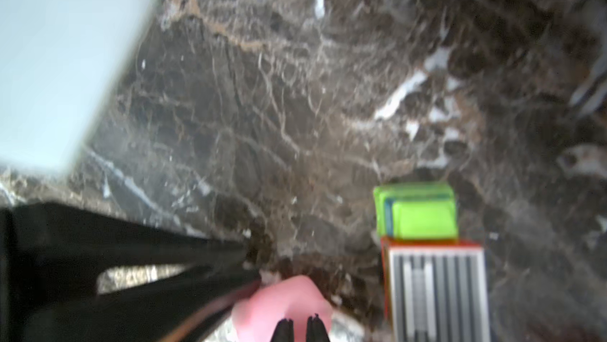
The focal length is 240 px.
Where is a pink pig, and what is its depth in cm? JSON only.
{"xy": [293, 299], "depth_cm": 9.8}
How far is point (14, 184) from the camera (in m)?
0.177
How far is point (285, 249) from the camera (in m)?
0.124
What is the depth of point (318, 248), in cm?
11.9
